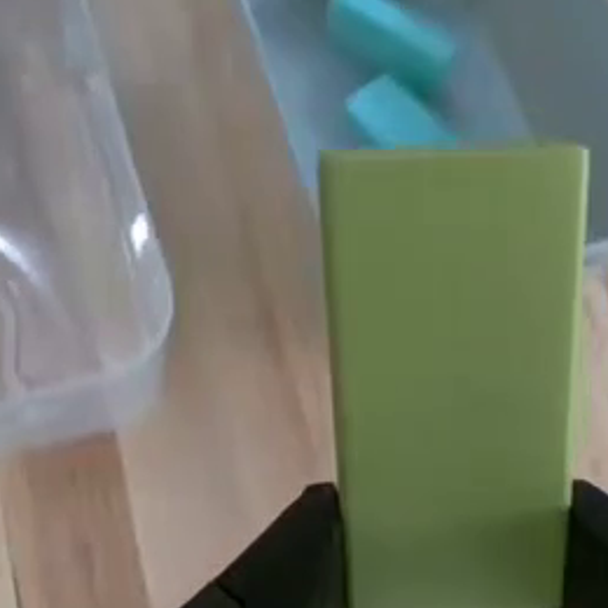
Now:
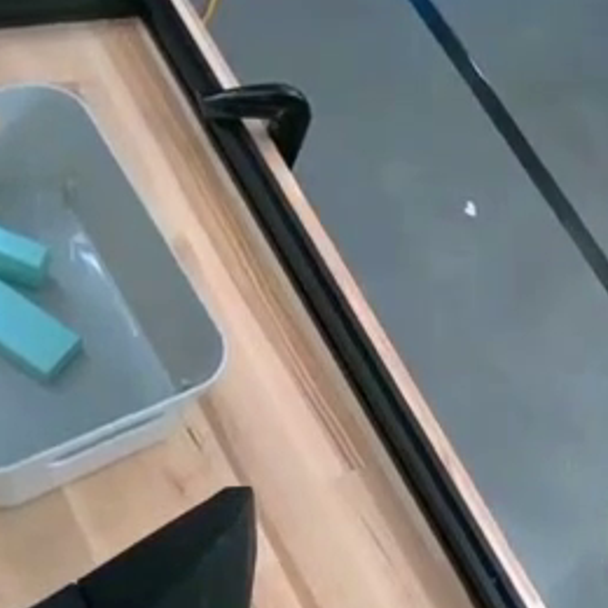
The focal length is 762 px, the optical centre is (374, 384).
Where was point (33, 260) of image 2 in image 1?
[440, 57]
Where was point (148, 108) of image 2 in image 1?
out of view
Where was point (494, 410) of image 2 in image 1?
out of view
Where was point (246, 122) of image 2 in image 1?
out of view
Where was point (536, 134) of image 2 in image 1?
out of view
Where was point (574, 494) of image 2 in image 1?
out of view
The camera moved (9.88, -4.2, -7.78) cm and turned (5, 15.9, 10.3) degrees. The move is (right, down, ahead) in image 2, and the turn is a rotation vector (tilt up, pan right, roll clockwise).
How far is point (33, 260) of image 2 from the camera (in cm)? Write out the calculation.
Same point in image 1: (440, 57)
Lens distortion: small
Without the rotation = (440, 57) rotated by (-5, -15.9, -10.3) degrees = (175, 139)
Disparity in x = 175 - 33 = 142 px
Pixels from centre = 175 - 374 = -199 px
Depth = (focal length * move right - pixels from centre * move ahead) / disparity = (762 * 9.88 - (-199) * (-7.78)) / 142 = (7528.56 - 1548.22) / 142 = 5980.34 / 142 = 42.1 cm
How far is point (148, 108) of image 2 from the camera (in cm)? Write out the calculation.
Same point in image 1: out of view, so can't triangulate
Depth ~ 52.7 cm
